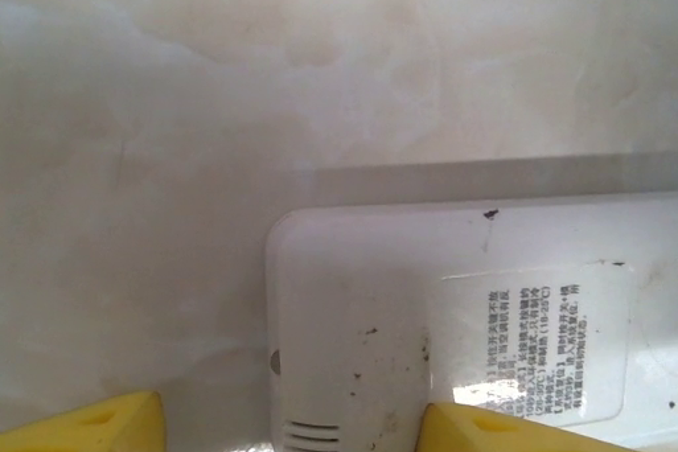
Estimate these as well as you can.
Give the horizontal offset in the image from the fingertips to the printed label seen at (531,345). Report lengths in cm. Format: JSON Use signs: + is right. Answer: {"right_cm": 4.2}
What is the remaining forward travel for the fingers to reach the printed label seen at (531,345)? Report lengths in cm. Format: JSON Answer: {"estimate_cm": 0.6}
